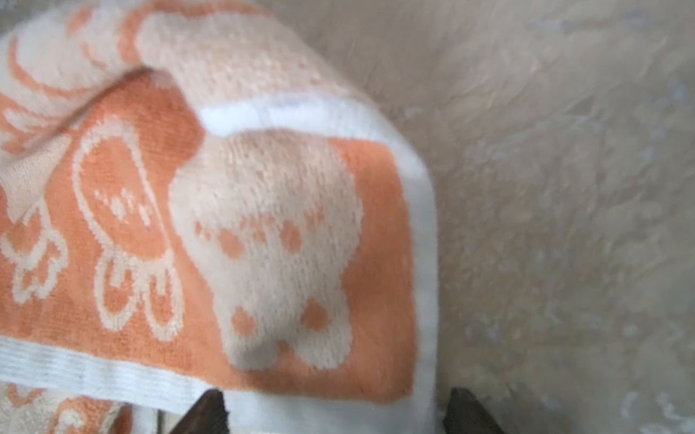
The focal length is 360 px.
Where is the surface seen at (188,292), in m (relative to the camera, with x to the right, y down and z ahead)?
(-0.049, 0.022, 0.111)

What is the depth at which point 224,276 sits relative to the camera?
10.0 cm

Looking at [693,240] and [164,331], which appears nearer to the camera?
[693,240]

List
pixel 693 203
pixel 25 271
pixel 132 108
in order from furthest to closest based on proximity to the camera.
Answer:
pixel 25 271, pixel 132 108, pixel 693 203

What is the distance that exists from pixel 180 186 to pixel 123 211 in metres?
0.04

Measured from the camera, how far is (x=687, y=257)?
0.08m

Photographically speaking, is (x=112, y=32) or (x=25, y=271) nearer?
(x=112, y=32)

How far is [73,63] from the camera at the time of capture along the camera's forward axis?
0.313ft

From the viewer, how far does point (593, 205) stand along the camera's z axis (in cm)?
8.9

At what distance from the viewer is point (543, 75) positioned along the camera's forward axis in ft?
0.30

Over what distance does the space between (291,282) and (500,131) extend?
0.07 metres

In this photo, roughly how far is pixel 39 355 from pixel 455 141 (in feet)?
0.51

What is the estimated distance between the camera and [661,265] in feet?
0.28

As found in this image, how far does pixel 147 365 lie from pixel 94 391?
0.02 metres

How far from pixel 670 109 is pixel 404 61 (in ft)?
0.21

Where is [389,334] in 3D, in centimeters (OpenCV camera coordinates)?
(1.1, 2.9, 9.7)

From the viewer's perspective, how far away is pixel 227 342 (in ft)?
0.35

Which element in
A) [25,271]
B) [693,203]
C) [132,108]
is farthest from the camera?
[25,271]

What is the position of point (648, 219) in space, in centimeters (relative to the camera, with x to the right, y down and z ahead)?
(6.9, 0.0, 8.5)

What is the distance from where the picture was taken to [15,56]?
0.10 meters

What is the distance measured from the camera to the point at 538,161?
0.09 meters

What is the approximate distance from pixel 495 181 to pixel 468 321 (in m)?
0.04
